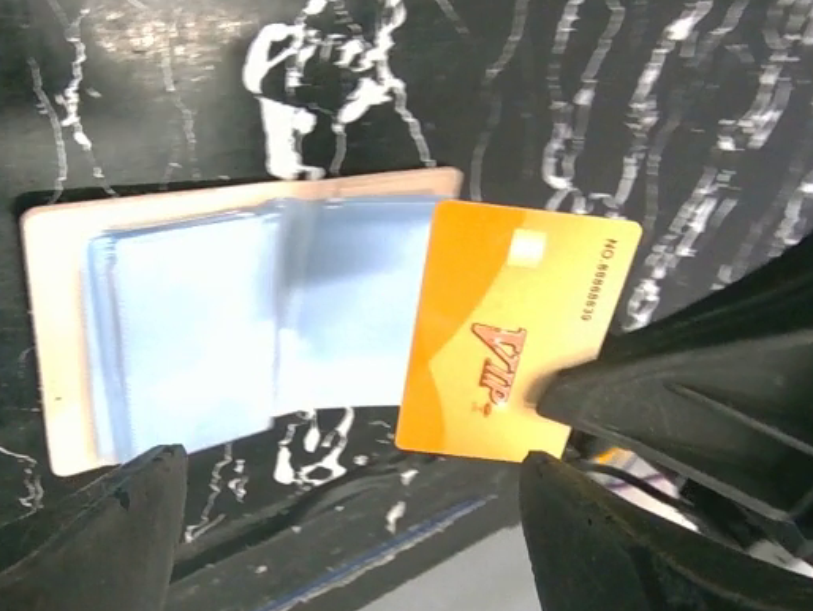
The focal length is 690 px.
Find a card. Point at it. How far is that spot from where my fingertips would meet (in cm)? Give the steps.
Where the fingertips would meet: at (348, 460), depth ~ 14.9 cm
Card: at (527, 268), depth ~ 18.3 cm
Ahead = object depth - fingertip depth = 18.3 - 14.9 = 3.4 cm
Right of the fingertips ~ 4.7 cm
Down from the fingertips ~ -4.7 cm
Distance = sqrt(ahead**2 + right**2 + down**2) = sqrt(3.4**2 + 4.7**2 + (-4.7)**2) = 7.5 cm
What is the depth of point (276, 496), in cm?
33.3
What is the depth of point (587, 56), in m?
0.271
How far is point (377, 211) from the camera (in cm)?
24.7
